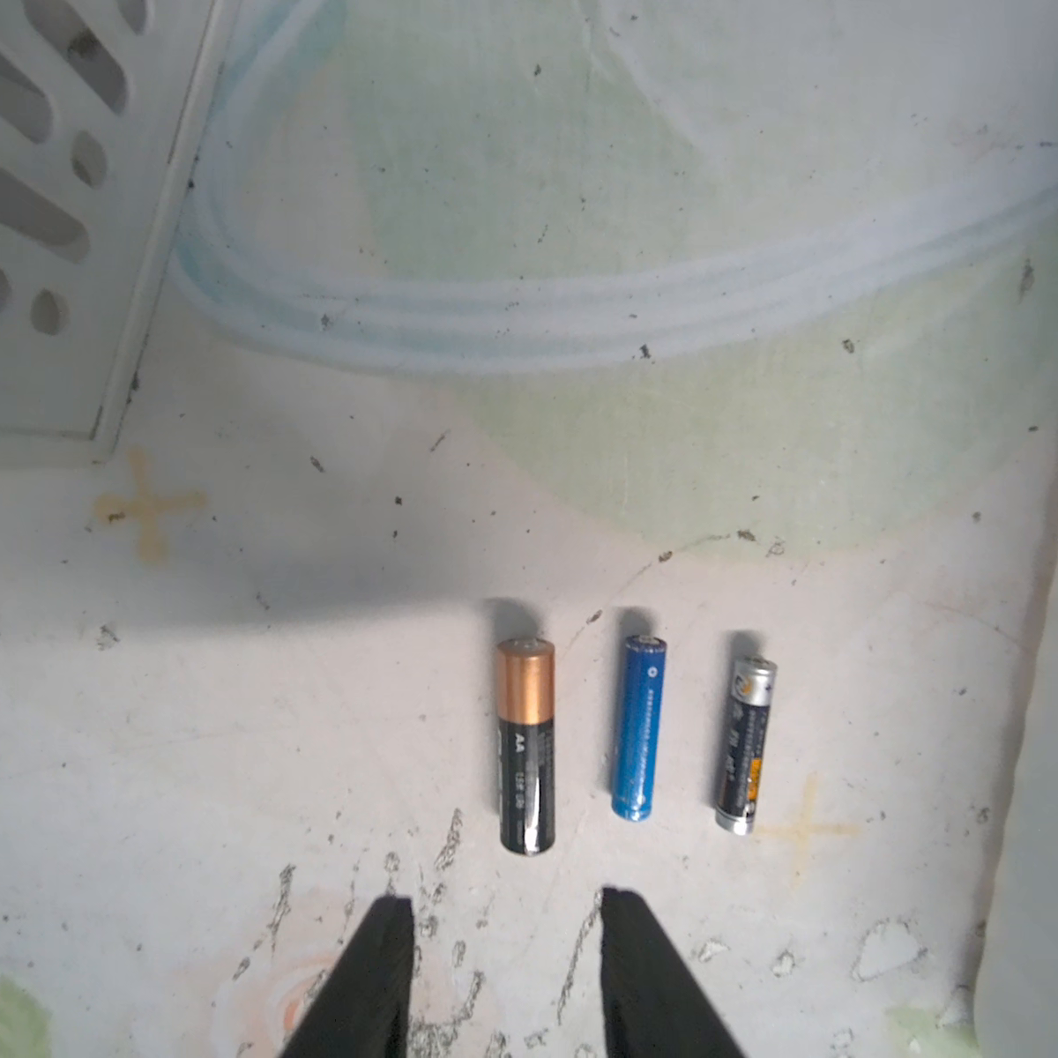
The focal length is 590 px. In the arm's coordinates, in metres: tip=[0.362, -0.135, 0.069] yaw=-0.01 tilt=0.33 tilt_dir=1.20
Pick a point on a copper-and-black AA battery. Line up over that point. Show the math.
Copper-and-black AA battery: pixel (527, 748)
Going straight down, the gripper lands at: (482, 731)
Offset right in the picture ≈ 0.010 m
Offset up in the picture ≈ 0.000 m
Picture right, in the arm's axes = (cos(yaw), sin(yaw)) = (cos(-0.01), sin(-0.01)) = (1.000, -0.010)
Picture up, in the arm's axes = (-sin(yaw), cos(yaw)) = (0.010, 1.000)
Move = offset right × picture right + offset up × picture up = 0.010 × (1.000, -0.010) + 0.000 × (0.010, 1.000) = (0.010, 0.000) m
New position = tip + move = (0.362, -0.135) + (0.010, 0.000) = (0.372, -0.135) m
Distance to move = √(0.010² + 0.000²) = 0.010 m
Lined up before the move (within 0.02 m)? 0.010 < 0.02, so yes
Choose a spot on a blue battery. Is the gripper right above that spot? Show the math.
Blue battery: pixel (639, 728)
Going straight down, the gripper lands at: (482, 731)
Offset right in the picture ≈ 0.038 m
Offset up in the picture ≈ 0.002 m
Picture right, in the arm's axes = (cos(yaw), sin(yaw)) = (cos(-0.01), sin(-0.01)) = (1.000, -0.010)
Picture up, in the arm's axes = (-sin(yaw), cos(yaw)) = (0.010, 1.000)
Move = offset right × picture right + offset up × picture up = 0.038 × (1.000, -0.010) + 0.002 × (0.010, 1.000) = (0.038, 0.002) m
New position = tip + move = (0.362, -0.135) + (0.038, 0.002) = (0.400, -0.133) m
Distance to move = √(0.038² + 0.002²) = 0.038 m
Lined up (within 0.02 m)? 0.038 ≥ 0.02, so no
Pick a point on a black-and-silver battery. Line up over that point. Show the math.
Black-and-silver battery: pixel (746, 748)
Going straight down, the gripper lands at: (482, 731)
Offset right in the picture ≈ 0.066 m
Offset up in the picture ≈ -0.004 m
Picture right, in the arm's axes = (cos(yaw), sin(yaw)) = (cos(-0.01), sin(-0.01)) = (1.000, -0.010)
Picture up, in the arm's axes = (-sin(yaw), cos(yaw)) = (0.010, 1.000)
Move = offset right × picture right + offset up × picture up = 0.066 × (1.000, -0.010) + (-0.004) × (0.010, 1.000) = (0.066, -0.005) m
New position = tip + move = (0.362, -0.135) + (0.066, -0.005) = (0.428, -0.140) m
Distance to move = √(0.066² + (-0.005)²) = 0.066 m
Lined up before the move (within 0.02 m)? 0.066 ≥ 0.02, so no
